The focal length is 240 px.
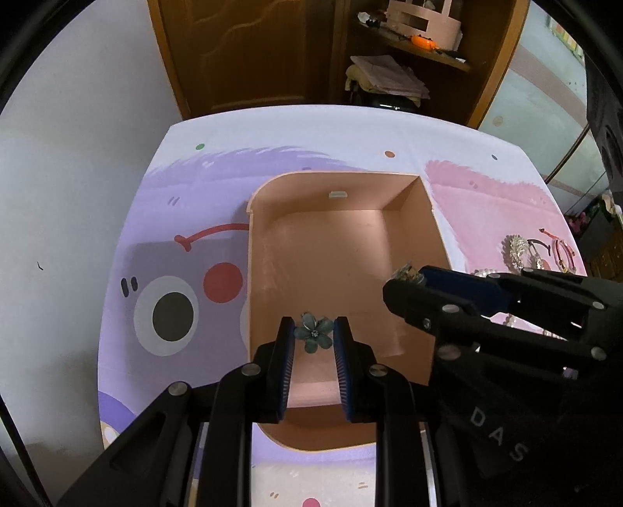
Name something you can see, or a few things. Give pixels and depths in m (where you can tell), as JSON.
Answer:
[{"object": "wooden cabinet", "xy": [253, 51]}, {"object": "peach open box", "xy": [269, 250], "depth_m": 0.188}, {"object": "teal flower clip", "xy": [314, 332], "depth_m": 0.121}]

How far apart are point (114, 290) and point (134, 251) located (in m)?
0.044

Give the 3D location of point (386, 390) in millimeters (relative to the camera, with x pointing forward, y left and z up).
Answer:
(66, -24, -40)

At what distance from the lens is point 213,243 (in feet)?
0.638

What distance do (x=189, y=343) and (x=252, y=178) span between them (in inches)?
6.45

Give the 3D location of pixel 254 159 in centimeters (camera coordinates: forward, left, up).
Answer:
(23.8, 6.0, 11.4)

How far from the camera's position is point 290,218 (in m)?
0.200

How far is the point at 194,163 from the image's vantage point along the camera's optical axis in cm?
23.8

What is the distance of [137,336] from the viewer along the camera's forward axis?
0.157m

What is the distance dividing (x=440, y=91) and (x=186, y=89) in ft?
4.075

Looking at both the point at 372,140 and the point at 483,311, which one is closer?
the point at 483,311

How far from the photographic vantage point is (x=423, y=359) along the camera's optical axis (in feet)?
0.491

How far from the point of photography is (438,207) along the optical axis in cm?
21.8

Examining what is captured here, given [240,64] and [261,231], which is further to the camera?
[240,64]

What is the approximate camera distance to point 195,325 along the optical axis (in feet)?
0.541

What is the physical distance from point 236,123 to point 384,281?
27.0 centimetres

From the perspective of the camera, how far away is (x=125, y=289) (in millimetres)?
174

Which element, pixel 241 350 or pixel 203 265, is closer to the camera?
pixel 241 350
